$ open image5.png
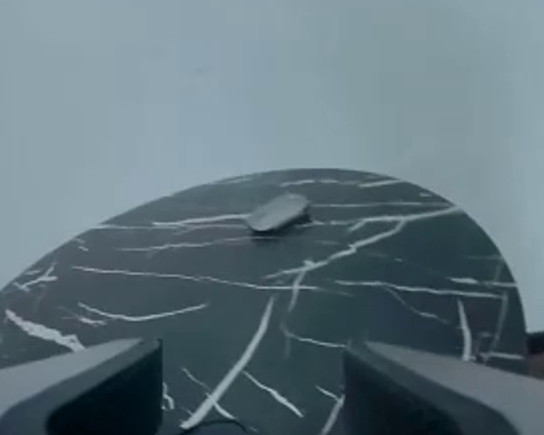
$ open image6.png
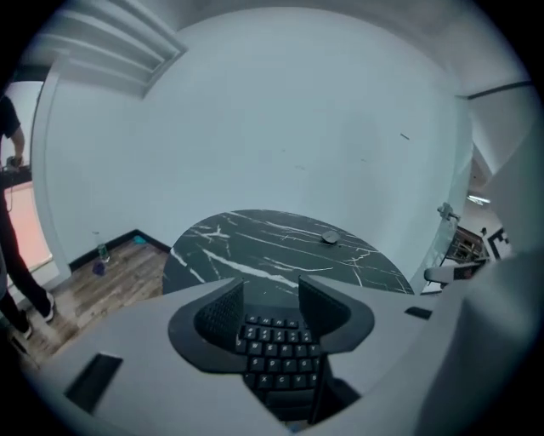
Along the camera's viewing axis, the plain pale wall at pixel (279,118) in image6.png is 26.1 in out.
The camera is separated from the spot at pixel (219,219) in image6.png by 20.1 in.
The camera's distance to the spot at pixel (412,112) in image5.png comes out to 24.3 in.
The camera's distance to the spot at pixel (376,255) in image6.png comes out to 18.0 in.
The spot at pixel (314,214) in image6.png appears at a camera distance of 31.2 in.
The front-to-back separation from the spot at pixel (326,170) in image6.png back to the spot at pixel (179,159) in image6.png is 4.8 in.
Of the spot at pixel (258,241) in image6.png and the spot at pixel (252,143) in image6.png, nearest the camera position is the spot at pixel (258,241) in image6.png.
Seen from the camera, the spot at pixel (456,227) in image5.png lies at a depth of 14.2 in.
